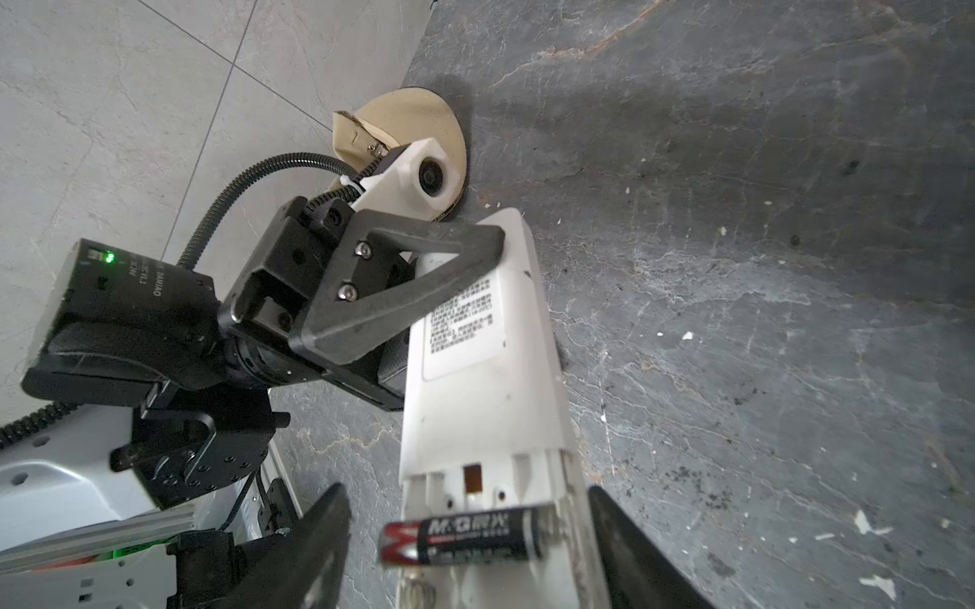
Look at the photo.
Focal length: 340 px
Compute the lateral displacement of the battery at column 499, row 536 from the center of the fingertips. 0.9 centimetres right
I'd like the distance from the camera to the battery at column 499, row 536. 8.0 centimetres
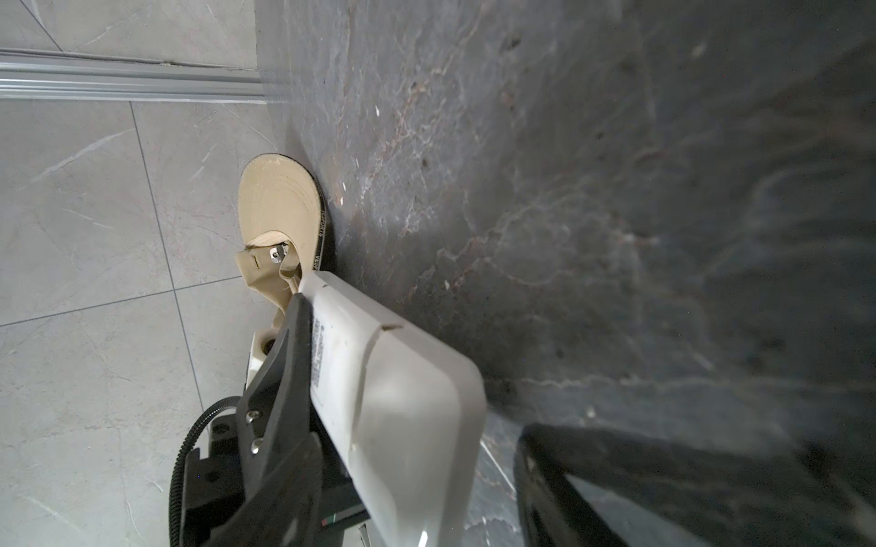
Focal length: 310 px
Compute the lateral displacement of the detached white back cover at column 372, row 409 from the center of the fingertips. 1.3 centimetres left
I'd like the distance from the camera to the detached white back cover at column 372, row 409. 9.5 centimetres
